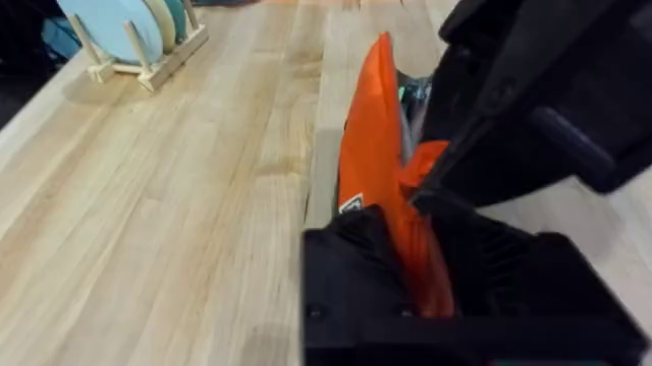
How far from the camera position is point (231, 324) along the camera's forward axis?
0.747 feet

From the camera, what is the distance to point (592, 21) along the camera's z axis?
0.218ft

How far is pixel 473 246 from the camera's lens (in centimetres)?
14.2

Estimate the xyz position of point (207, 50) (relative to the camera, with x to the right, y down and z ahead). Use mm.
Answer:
(-144, -170, 462)

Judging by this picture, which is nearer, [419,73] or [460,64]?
[460,64]

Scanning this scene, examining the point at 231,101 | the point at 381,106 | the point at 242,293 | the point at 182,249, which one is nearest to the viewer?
the point at 381,106

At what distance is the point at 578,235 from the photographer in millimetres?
259

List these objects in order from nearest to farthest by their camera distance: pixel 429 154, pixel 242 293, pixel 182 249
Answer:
pixel 429 154 < pixel 242 293 < pixel 182 249

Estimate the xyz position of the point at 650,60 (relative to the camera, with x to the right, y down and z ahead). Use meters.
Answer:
(0.060, -0.023, 0.068)

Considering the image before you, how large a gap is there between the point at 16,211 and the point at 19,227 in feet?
0.062

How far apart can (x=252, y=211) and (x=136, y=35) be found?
0.235 meters

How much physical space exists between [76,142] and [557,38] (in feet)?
1.299

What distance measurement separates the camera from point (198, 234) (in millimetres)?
274

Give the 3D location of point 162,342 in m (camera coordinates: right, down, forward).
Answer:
(-0.096, 0.093, 0.222)

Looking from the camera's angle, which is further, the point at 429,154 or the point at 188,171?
the point at 188,171

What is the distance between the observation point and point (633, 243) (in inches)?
9.95

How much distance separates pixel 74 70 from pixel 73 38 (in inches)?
60.73

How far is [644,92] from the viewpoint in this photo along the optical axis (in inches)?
2.81

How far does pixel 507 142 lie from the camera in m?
0.090

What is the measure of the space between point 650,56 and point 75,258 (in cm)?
31.7

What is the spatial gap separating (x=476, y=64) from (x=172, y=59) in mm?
383

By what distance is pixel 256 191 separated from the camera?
0.300m

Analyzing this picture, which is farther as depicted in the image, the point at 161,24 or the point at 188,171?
the point at 161,24
